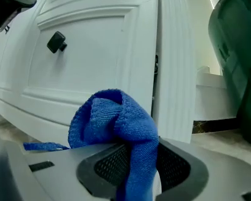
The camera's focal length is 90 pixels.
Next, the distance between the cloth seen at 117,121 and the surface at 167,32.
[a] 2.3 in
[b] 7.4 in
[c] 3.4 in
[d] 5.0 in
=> [d] 5.0 in
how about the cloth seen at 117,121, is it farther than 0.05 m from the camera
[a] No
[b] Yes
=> [b] Yes
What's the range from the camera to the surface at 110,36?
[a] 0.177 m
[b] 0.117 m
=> [b] 0.117 m
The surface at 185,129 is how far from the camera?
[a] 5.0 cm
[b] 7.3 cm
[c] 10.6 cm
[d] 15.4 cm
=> [c] 10.6 cm
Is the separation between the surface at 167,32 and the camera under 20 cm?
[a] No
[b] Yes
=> [b] Yes
